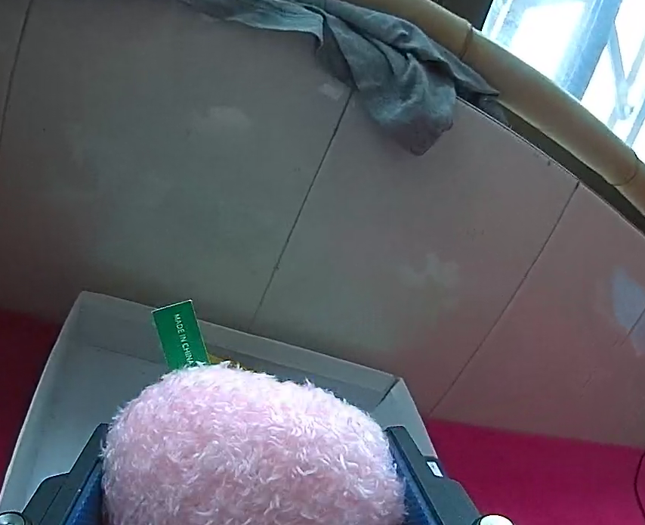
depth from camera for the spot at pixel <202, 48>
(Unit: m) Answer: 0.236m.
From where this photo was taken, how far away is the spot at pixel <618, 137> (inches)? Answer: 14.0in.
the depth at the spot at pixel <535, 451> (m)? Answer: 0.444m.
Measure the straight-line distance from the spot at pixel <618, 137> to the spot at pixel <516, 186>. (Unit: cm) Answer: 14.9cm.
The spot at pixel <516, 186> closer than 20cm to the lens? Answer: No.
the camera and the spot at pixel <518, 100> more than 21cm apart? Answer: Yes.
